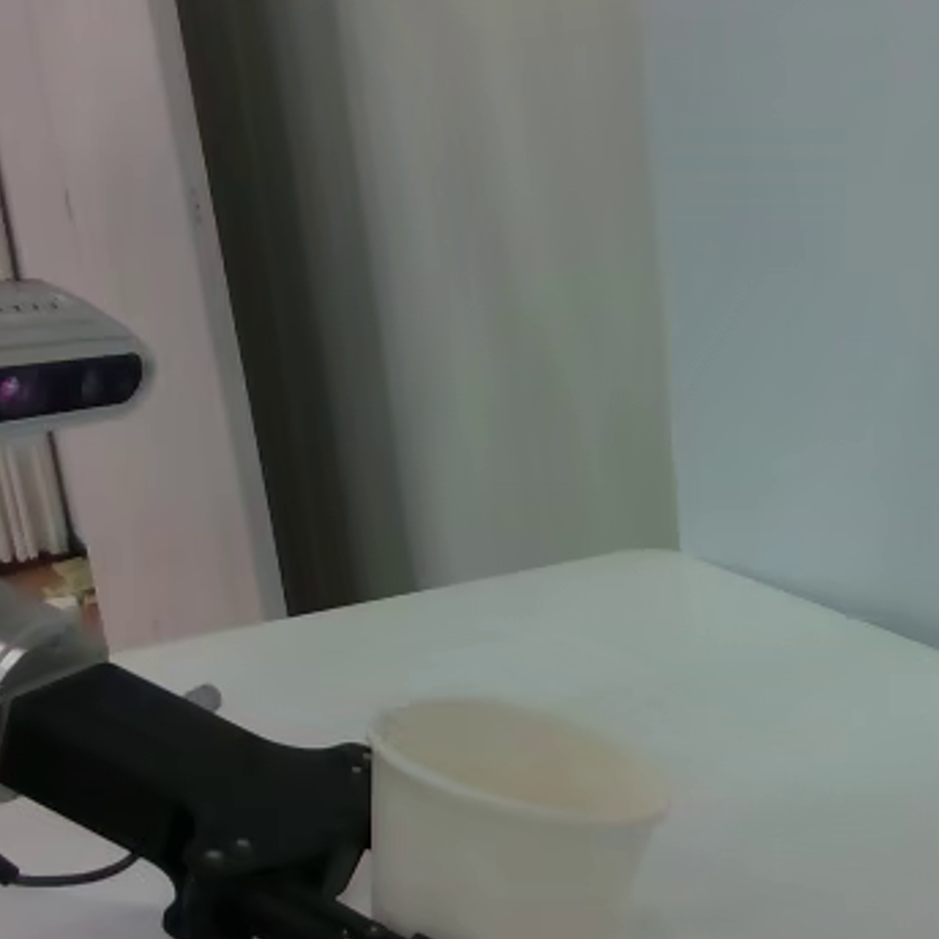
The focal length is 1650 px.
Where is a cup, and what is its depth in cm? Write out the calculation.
Position in the image: (517, 820)
Opposite edges: (372, 888), (629, 888)
Apparent span = 629 - 372 = 257 px
True span: about 6.3 cm
Depth = focal length * true span / apparent span = 1650 * 6.3 / 257 = 40.4 cm
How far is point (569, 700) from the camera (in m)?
0.73
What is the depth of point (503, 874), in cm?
39.2
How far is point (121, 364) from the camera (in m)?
0.46
